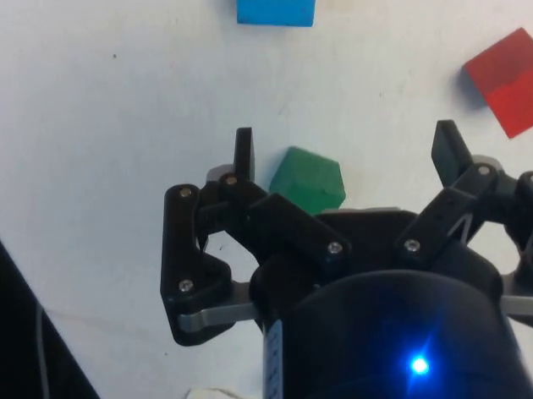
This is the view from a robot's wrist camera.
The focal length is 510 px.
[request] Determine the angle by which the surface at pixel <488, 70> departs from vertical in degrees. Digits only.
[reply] 9
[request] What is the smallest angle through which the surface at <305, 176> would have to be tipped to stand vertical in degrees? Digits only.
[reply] 1
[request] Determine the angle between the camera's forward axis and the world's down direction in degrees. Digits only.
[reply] 41
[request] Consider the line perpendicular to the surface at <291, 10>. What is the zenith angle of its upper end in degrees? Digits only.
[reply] 9
